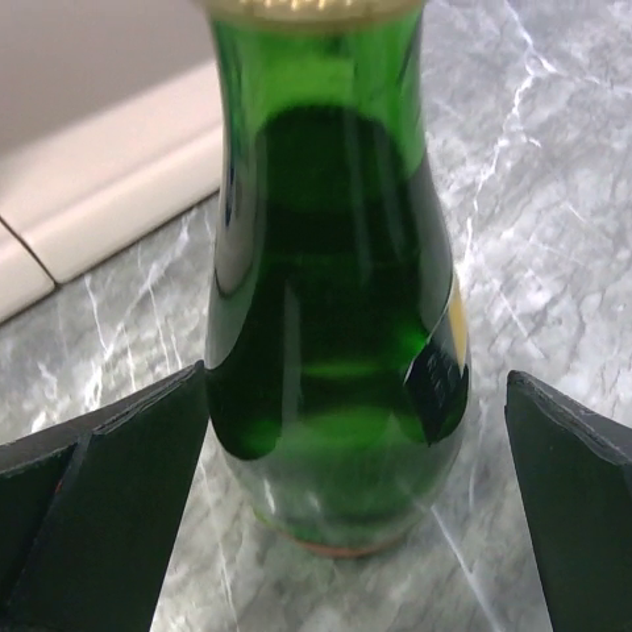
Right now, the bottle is 6.2 cm from the gripper tips.
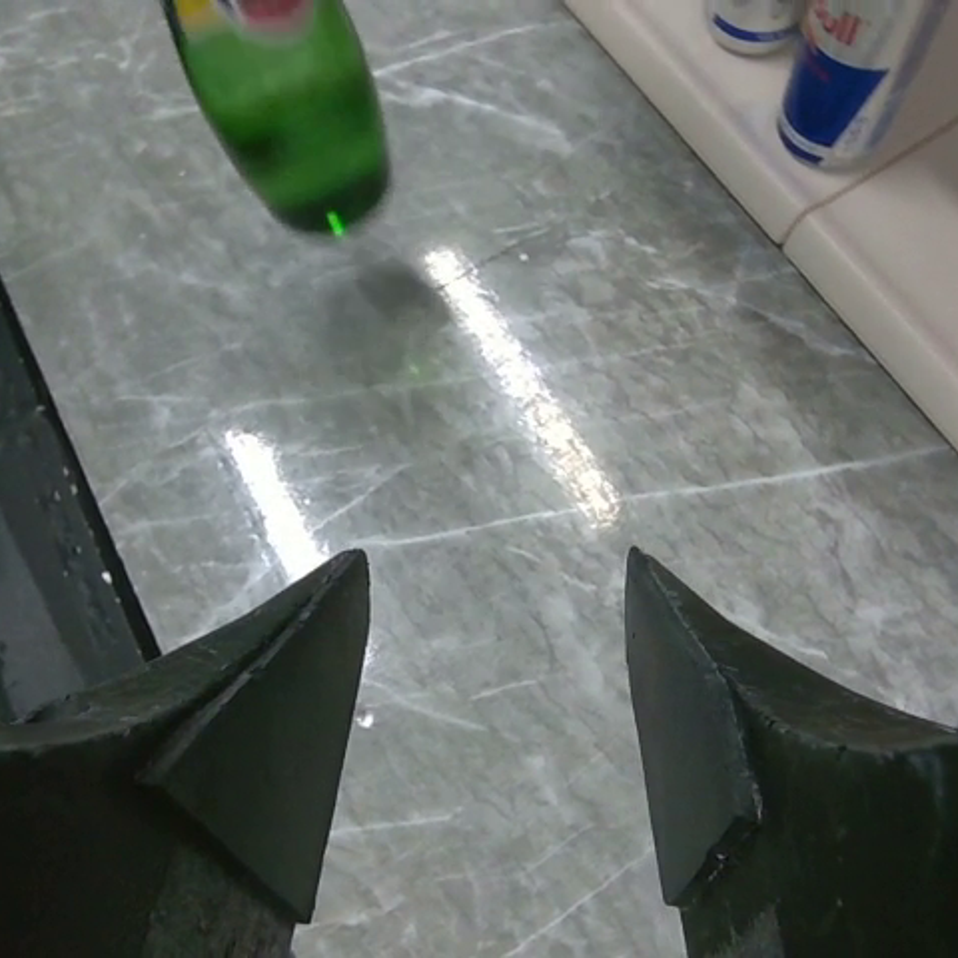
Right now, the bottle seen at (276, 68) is 21.9 cm from the gripper tips.
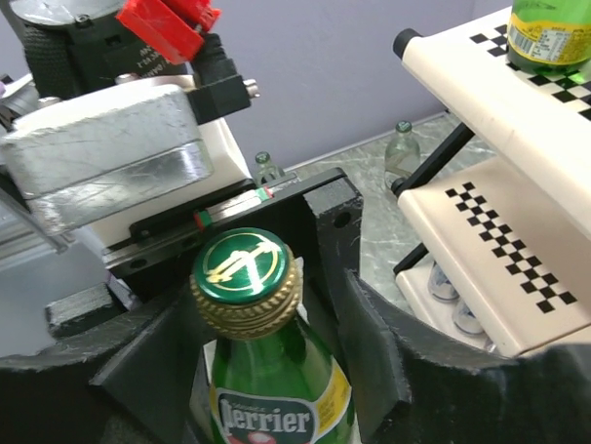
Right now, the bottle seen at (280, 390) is 4.0 cm from the gripper tips.
